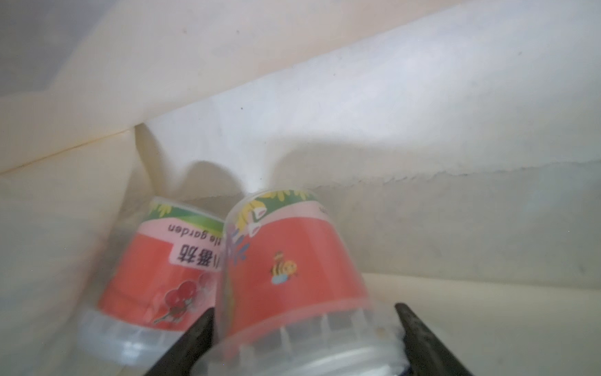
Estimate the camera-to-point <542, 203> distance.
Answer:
roughly 9.3 cm
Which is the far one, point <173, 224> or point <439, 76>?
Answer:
point <173, 224>
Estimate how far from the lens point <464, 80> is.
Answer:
roughly 9.3 cm
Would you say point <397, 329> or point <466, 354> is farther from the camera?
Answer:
point <466, 354>
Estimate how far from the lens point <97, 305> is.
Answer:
roughly 11.1 cm
